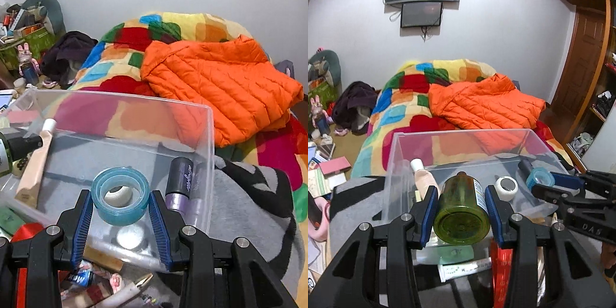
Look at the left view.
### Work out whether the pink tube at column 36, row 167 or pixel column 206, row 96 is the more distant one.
pixel column 206, row 96

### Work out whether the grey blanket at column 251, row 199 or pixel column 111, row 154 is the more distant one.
pixel column 111, row 154

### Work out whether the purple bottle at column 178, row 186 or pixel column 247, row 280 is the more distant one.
purple bottle at column 178, row 186

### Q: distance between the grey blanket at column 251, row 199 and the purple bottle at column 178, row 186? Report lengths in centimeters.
8.9

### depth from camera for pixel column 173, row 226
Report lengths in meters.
0.087

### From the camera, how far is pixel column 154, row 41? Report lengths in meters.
0.604

